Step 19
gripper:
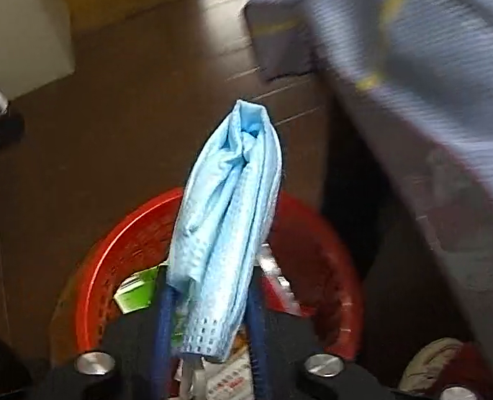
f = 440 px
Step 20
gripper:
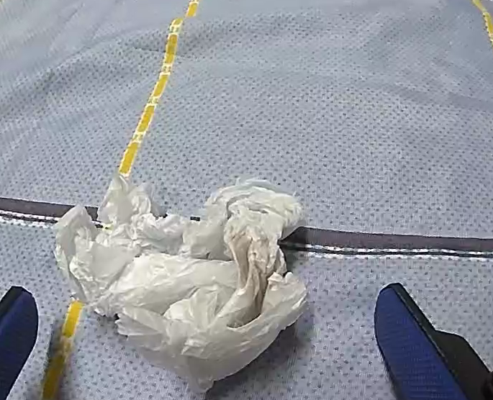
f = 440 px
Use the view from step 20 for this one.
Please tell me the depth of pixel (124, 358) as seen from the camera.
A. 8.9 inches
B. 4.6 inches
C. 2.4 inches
B
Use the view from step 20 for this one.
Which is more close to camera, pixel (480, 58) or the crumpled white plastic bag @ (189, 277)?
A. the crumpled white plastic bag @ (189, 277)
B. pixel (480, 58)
A
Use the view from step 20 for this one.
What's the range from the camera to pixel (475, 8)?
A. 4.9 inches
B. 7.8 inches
B
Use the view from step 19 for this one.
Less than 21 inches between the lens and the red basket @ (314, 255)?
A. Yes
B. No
A
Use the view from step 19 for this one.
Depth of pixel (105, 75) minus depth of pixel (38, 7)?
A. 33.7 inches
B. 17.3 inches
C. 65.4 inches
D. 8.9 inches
D
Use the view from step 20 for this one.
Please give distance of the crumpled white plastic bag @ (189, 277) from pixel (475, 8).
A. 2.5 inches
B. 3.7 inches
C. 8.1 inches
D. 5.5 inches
C
